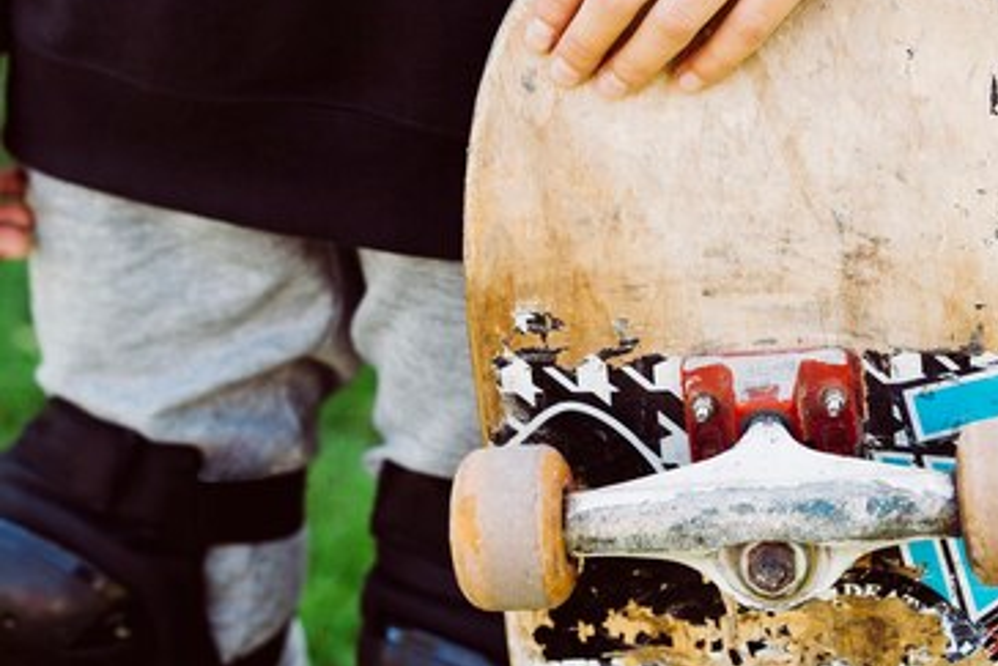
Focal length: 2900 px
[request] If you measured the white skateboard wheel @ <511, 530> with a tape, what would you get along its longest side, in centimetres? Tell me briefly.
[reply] I'd guess 5.3 cm.
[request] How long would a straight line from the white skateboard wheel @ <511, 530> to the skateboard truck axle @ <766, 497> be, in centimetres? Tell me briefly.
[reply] The distance is about 8.4 cm.
